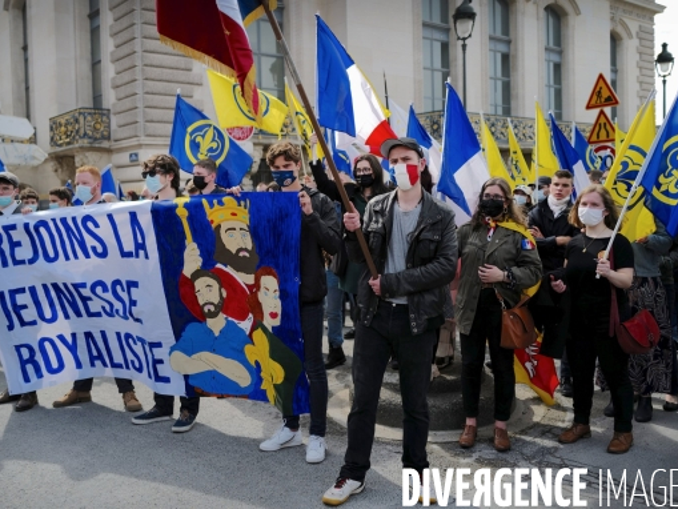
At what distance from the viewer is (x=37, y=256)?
16.5 ft

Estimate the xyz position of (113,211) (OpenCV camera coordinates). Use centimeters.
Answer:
(-166, -32, 472)

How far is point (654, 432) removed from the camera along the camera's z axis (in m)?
4.56

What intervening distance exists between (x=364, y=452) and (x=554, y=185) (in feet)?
9.35

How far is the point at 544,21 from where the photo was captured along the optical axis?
24.1 m

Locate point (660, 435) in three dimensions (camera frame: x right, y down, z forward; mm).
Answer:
(2286, 1286, 4496)

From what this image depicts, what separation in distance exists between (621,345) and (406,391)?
1.62m

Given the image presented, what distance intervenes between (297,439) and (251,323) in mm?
854

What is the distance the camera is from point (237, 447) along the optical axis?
437cm

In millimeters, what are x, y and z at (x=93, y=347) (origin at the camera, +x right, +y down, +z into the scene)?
(-1893, 715, 4944)

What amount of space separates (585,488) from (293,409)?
6.11 ft

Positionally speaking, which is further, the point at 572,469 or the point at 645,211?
the point at 645,211

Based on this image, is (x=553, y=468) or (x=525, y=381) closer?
(x=553, y=468)

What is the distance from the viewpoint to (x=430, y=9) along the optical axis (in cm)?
2110

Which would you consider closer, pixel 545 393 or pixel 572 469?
pixel 572 469

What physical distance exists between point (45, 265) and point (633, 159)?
15.3ft

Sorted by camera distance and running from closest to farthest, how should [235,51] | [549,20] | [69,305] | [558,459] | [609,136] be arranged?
1. [235,51]
2. [558,459]
3. [69,305]
4. [609,136]
5. [549,20]

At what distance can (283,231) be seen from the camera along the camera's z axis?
167 inches

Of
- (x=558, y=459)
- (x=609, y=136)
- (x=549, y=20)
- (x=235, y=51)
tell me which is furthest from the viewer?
(x=549, y=20)

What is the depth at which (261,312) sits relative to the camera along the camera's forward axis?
4313mm

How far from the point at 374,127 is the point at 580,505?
341 centimetres

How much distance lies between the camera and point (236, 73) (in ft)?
11.6

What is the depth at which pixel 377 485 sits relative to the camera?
3702mm
